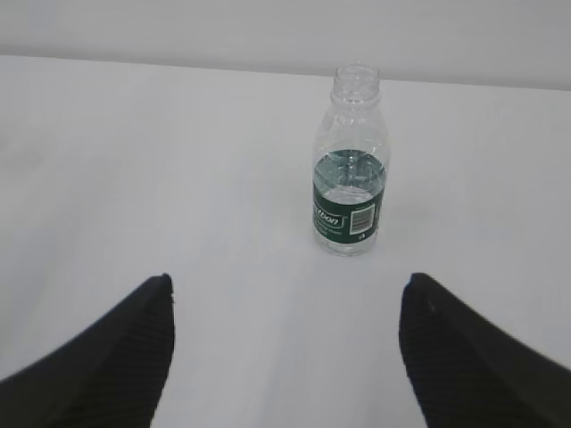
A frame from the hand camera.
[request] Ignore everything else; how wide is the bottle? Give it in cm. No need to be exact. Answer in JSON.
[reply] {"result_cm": 6}
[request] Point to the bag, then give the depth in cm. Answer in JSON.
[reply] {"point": null, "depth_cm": null}
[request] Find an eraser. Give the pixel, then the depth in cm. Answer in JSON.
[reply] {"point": null, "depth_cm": null}
